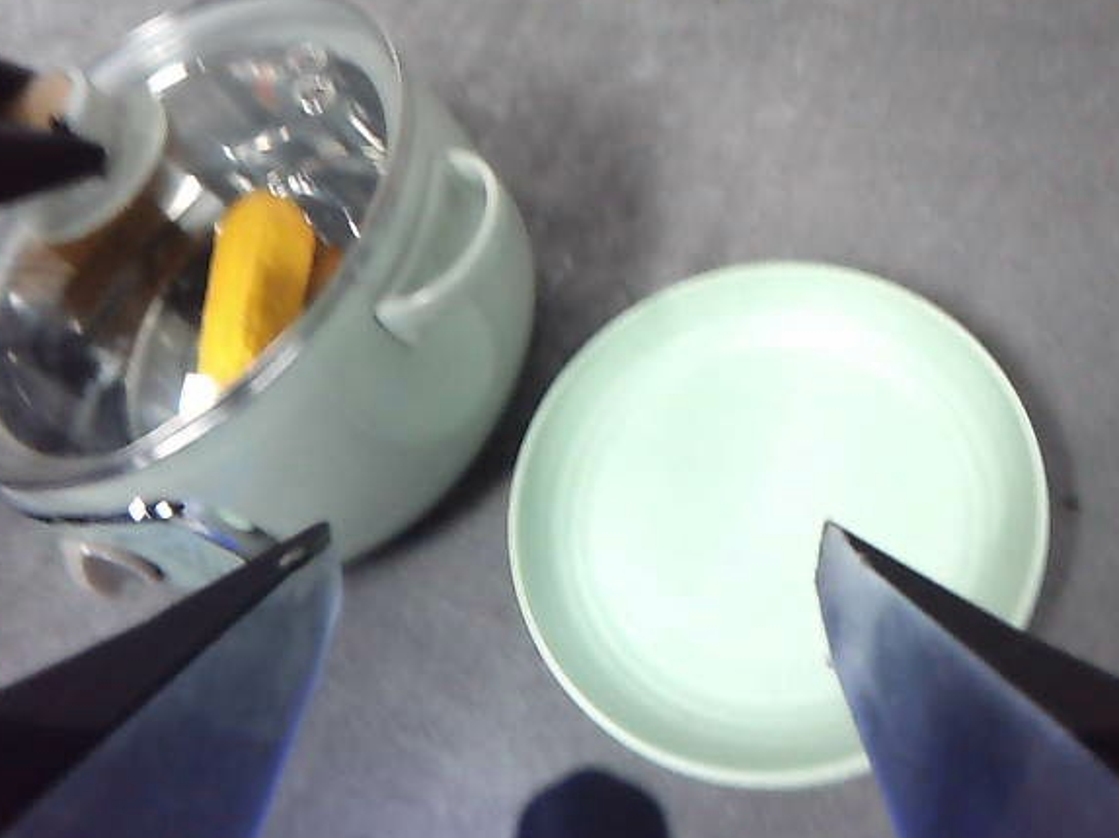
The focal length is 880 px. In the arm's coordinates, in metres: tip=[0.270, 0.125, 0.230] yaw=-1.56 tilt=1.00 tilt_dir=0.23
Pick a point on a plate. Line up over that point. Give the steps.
Plate: pixel (778, 517)
Where the gripper would land: (767, 776)
Error right in the image: about 0.014 m
Error up in the image: about 0.095 m
Image right, in the arm's axes = (cos(yaw), sin(yaw)) = (cos(-1.56), sin(-1.56)) = (0.011, -1.000)
Image up, in the arm's axes = (-sin(yaw), cos(yaw)) = (1.000, 0.011)
Move = error right * image right + error up * image up = 0.014 * (0.011, -1.000) + 0.095 * (1.000, 0.011) = (0.095, -0.013) m
Goal = tip + move = (0.270, 0.125) + (0.095, -0.013) = (0.365, 0.112) m
Distance to move = sqrt(0.095^2 + (-0.013)^2) = 0.096 m
Lined up before the move (within 0.02 m)? 0.096 >= 0.02, so no
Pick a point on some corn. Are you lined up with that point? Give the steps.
Corn: pixel (262, 283)
Where the gripper would land: (767, 776)
Error right in the image: about -0.192 m
Error up in the image: about 0.200 m
Image right, in the arm's axes = (cos(yaw), sin(yaw)) = (cos(-1.56), sin(-1.56)) = (0.011, -1.000)
Image up, in the arm's axes = (-sin(yaw), cos(yaw)) = (1.000, 0.011)
Move = error right * image right + error up * image up = -0.192 * (0.011, -1.000) + 0.200 * (1.000, 0.011) = (0.198, 0.194) m
Goal = tip + move = (0.270, 0.125) + (0.198, 0.194) = (0.468, 0.319) m
Distance to move = sqrt(0.198^2 + 0.194^2) = 0.277 m
Lined up (within 0.02 m)? 0.277 >= 0.02, so no
